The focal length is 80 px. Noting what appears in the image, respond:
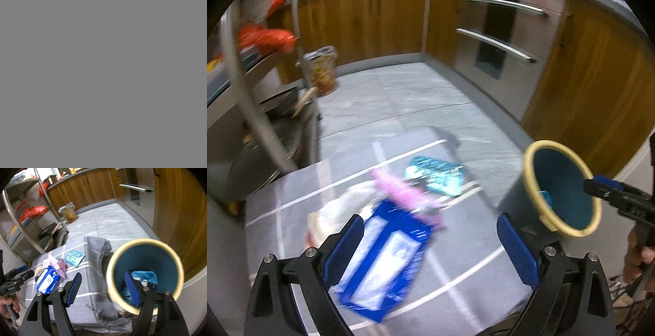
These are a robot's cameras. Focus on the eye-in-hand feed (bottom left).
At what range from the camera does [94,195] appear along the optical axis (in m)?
1.112

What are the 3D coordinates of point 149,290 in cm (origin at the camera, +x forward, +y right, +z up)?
(6.7, 4.9, -3.9)

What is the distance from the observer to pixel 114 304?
38.3 cm

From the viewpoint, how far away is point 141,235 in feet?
2.120

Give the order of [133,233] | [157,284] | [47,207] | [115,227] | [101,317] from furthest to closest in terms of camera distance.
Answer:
1. [47,207]
2. [115,227]
3. [133,233]
4. [157,284]
5. [101,317]

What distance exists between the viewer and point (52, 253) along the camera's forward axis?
1.407 ft

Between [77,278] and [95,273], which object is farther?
[95,273]

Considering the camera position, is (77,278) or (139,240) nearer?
(77,278)

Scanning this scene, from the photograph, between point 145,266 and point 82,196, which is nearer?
point 145,266

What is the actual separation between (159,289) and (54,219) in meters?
1.757

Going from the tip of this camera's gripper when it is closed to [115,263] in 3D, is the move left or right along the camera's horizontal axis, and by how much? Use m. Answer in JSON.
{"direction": "right", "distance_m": 0.038}

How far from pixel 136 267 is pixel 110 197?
1.347 metres

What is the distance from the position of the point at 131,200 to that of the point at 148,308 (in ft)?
2.913

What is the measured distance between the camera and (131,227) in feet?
2.415

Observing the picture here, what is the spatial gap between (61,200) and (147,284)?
163.1cm

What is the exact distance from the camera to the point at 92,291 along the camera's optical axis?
9.53 inches

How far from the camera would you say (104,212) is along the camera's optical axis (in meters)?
1.100

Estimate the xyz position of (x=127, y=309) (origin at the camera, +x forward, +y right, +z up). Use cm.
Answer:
(15.6, 5.8, -14.0)

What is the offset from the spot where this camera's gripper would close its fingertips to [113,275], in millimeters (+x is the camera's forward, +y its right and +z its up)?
(100, 27, -29)

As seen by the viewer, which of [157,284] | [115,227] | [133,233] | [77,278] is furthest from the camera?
[115,227]

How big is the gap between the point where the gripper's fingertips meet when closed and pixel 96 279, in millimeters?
178

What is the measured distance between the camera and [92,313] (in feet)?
0.634

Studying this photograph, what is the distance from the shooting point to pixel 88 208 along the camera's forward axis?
4.214 ft

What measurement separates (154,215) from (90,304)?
597 millimetres

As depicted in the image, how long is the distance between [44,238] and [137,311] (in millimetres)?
874

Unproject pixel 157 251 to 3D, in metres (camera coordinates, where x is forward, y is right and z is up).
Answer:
(0.262, 0.211, 0.008)

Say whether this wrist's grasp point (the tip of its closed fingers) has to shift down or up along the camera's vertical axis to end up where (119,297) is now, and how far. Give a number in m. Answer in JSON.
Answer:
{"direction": "down", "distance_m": 0.078}
